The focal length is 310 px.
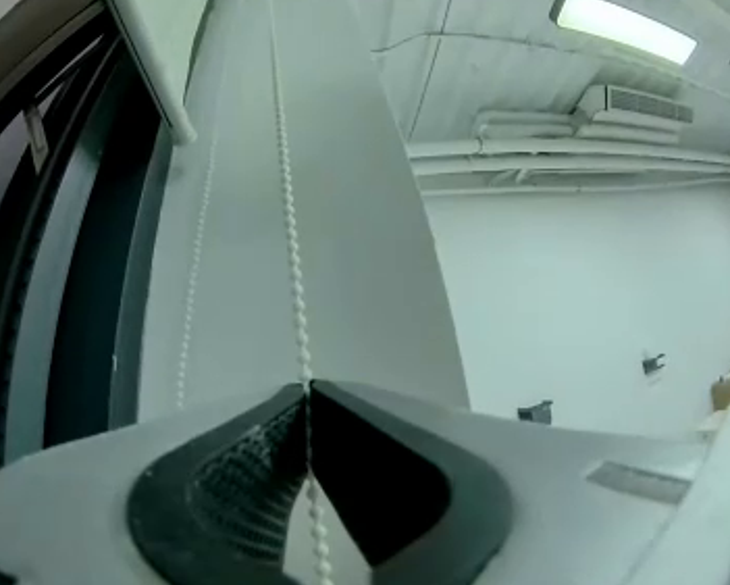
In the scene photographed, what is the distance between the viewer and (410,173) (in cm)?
26.7

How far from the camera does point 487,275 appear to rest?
76.12 inches

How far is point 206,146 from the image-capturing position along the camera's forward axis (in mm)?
254

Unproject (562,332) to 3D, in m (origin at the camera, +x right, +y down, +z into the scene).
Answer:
(1.224, 0.269, 1.895)

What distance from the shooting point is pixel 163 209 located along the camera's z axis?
0.23m

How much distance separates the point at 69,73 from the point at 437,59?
1715 mm

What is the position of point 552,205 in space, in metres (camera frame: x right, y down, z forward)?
(1.382, -0.583, 2.155)

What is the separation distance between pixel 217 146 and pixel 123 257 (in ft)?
0.48

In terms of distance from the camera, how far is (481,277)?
6.305 feet

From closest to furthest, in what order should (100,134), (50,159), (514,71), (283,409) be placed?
(283,409) < (50,159) < (100,134) < (514,71)

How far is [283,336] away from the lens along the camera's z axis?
0.21 meters

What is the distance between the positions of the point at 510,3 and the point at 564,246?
1545mm

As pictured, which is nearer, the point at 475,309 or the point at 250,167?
the point at 250,167

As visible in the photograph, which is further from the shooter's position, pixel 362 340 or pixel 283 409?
pixel 362 340

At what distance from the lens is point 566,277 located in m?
2.00

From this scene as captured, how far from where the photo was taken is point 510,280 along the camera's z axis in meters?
1.95

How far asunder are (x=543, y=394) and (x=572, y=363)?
283mm
